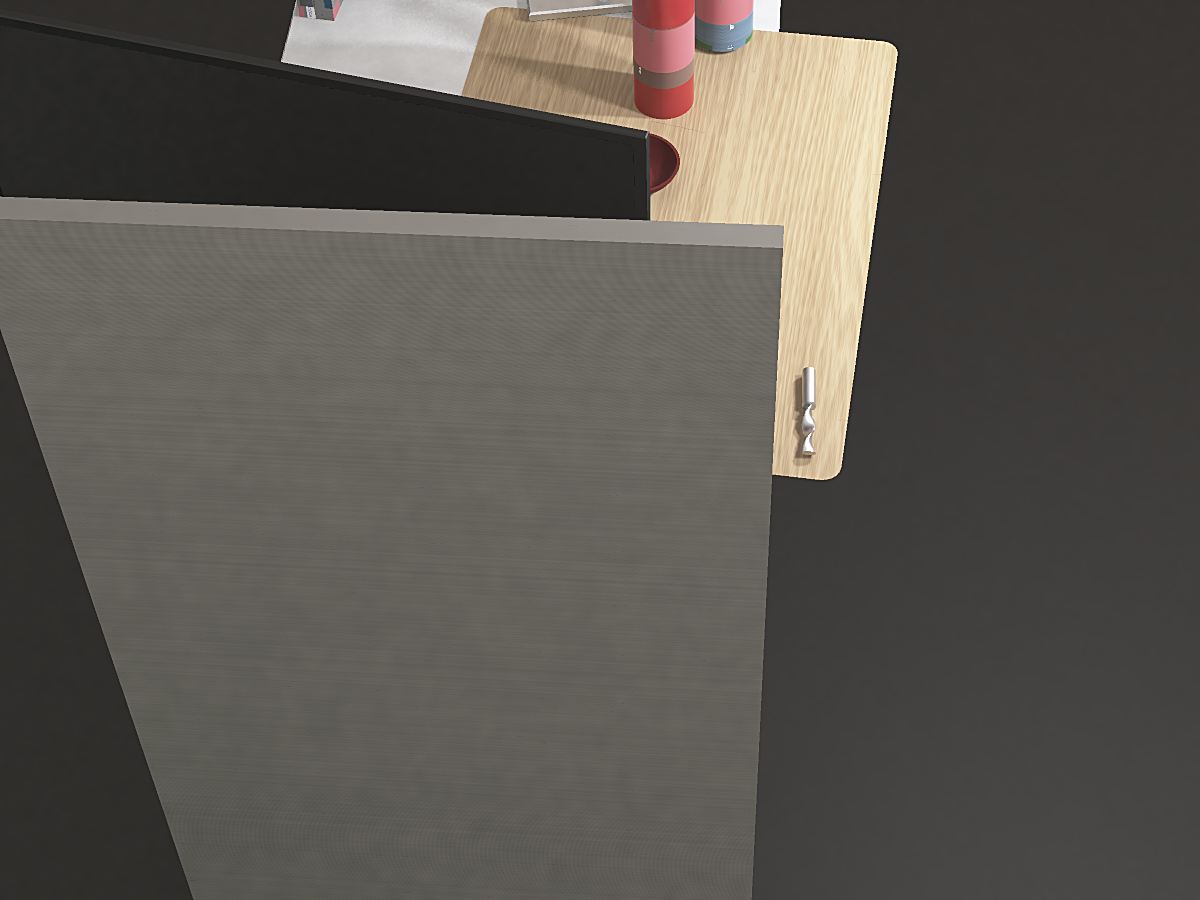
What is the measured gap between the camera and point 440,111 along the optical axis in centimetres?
160.1

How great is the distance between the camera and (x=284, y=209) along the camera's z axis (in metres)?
1.48

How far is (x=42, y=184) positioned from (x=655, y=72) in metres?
0.68

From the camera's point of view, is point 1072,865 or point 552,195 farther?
point 1072,865

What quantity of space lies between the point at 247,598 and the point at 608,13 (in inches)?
34.20

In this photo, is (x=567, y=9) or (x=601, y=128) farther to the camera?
(x=567, y=9)

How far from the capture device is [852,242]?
216.6 cm

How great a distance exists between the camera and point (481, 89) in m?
2.32

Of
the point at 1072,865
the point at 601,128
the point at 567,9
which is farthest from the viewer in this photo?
the point at 1072,865

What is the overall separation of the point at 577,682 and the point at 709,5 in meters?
0.78

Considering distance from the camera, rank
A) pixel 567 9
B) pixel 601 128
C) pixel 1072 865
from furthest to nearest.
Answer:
pixel 1072 865 → pixel 567 9 → pixel 601 128

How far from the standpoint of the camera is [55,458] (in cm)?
166.9

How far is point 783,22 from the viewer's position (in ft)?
11.47

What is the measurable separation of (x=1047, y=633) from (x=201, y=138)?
4.697 feet

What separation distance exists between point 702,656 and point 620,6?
84.9 centimetres

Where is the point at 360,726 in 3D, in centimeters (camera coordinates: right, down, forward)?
(-20.0, 23.1, 191.9)

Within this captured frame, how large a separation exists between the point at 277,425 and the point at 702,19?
871 mm

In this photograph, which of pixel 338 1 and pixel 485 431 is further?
pixel 338 1

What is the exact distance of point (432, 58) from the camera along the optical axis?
2.35 metres

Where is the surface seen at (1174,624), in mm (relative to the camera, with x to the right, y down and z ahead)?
(692, 210, 2774)

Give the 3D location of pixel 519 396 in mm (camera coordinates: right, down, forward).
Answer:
(-55, -37, 1574)

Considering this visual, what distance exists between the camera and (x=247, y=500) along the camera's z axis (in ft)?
5.54

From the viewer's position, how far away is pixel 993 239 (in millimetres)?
3192
